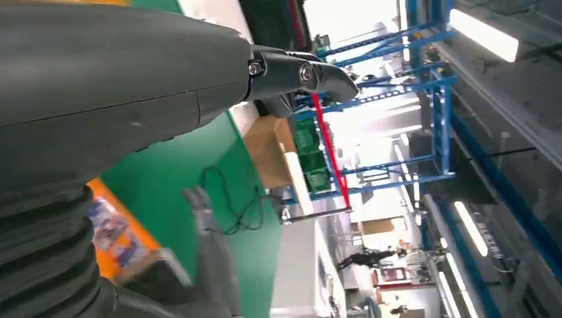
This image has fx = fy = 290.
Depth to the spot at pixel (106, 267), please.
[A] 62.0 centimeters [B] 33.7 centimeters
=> B
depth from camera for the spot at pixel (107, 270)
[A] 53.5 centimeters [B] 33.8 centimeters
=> B
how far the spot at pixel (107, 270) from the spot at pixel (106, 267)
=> 0.4 centimeters
